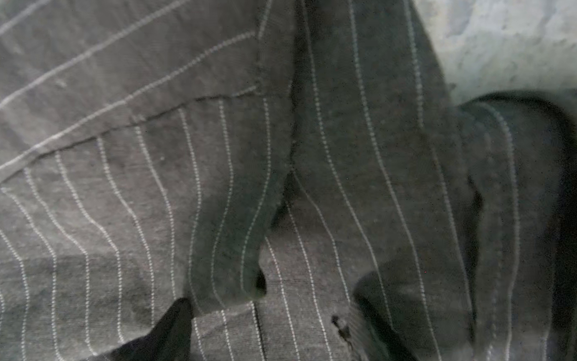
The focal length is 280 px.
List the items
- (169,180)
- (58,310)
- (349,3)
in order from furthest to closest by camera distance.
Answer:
(58,310) > (169,180) > (349,3)

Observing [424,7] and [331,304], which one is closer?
[424,7]

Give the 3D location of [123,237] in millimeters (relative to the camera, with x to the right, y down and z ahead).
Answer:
(-61, 19, 100)

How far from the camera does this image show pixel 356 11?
0.069 m

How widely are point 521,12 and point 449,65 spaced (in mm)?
18

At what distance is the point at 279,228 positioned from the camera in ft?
0.303

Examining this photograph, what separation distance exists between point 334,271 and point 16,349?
14.1 cm

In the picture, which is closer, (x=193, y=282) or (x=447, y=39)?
(x=447, y=39)

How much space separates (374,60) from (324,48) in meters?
0.013

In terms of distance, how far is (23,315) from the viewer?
0.375 feet

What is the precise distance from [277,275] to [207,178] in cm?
3.9

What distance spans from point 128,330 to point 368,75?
12.5cm

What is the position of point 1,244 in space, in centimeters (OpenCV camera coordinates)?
(-10.8, 2.3, 10.0)

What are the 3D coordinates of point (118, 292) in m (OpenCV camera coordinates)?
(-0.067, 0.041, 0.110)

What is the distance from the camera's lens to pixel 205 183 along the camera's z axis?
0.295ft

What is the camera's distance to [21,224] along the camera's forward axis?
9.5cm

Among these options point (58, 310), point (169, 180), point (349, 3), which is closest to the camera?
point (349, 3)

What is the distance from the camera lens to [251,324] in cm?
10.6

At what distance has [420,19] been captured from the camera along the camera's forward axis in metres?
0.070

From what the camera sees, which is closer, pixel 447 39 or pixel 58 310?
pixel 447 39

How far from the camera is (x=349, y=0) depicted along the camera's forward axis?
68 mm

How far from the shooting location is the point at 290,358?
0.108 m
